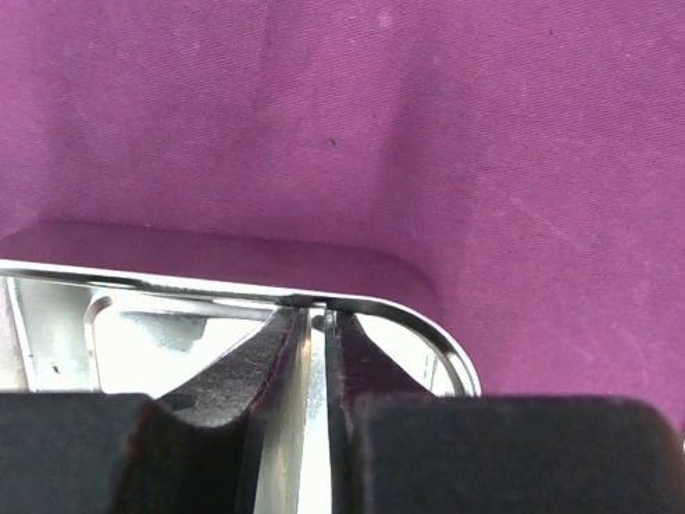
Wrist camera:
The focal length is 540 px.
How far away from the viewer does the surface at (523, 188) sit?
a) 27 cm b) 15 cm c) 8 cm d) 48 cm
b
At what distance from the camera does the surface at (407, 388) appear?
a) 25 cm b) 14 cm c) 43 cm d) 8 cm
d
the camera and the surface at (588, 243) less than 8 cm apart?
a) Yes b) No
b
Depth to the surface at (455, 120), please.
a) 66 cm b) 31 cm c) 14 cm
c
